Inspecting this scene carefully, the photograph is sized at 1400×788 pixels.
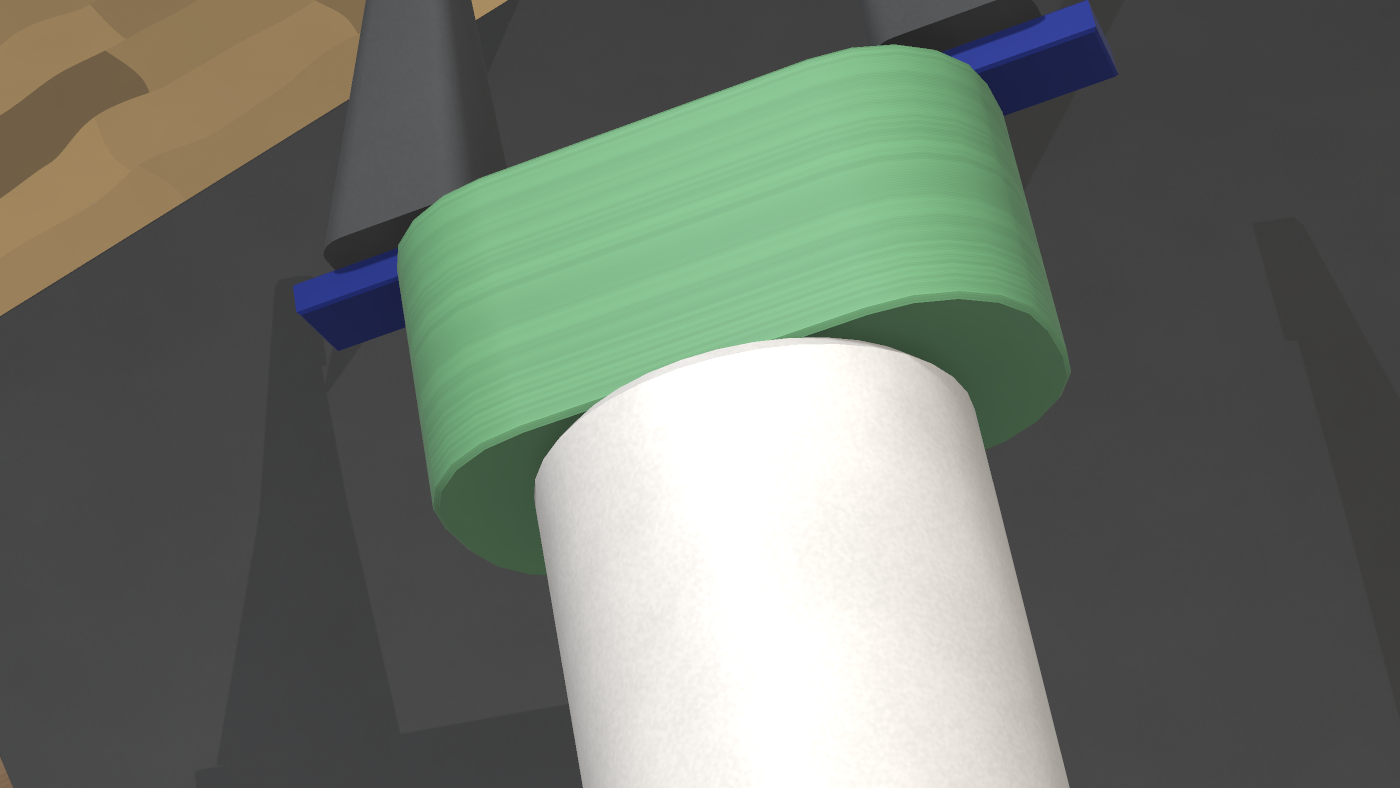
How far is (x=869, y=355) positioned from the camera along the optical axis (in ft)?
1.477

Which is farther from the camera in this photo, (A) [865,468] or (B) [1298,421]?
(B) [1298,421]

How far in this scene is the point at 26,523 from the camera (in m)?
0.725

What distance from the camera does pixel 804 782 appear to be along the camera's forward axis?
0.415m

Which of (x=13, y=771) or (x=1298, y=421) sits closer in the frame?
(x=13, y=771)

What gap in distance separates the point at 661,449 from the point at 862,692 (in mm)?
47

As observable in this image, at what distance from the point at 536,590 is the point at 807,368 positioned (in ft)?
0.902

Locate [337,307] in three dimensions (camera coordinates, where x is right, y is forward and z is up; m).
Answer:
(-0.058, 0.508, 0.014)

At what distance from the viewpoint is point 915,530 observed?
0.437m

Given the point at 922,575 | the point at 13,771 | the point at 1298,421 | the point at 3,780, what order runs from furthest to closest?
the point at 1298,421 → the point at 13,771 → the point at 3,780 → the point at 922,575

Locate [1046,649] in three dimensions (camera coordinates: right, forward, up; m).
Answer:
(0.076, 0.699, -0.056)

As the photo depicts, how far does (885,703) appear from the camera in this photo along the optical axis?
0.420 metres

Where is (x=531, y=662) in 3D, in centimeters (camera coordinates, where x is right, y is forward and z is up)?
(-3.7, 70.0, -5.9)

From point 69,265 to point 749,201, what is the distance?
54.32 inches

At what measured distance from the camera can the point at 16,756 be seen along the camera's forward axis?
69.0 cm

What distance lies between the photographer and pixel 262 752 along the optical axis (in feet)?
2.260

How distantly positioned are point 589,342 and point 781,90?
0.155 ft

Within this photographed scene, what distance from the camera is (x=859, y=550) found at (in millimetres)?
432

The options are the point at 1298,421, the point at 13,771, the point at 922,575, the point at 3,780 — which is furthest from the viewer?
the point at 1298,421

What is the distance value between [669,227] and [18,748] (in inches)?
11.24

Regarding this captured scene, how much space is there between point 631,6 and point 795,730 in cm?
42.1

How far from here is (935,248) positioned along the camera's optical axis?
0.453 metres
